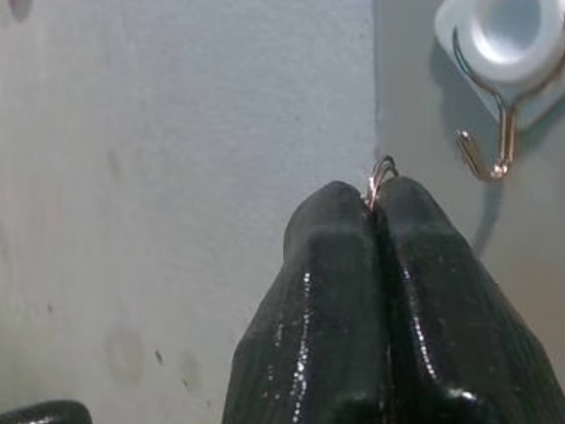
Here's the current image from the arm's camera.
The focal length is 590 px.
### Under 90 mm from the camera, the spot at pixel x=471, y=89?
no

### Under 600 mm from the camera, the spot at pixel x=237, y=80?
yes

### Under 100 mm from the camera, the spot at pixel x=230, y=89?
no

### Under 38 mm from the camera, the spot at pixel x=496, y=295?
no

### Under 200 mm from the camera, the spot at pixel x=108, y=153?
no

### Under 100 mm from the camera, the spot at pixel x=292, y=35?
no

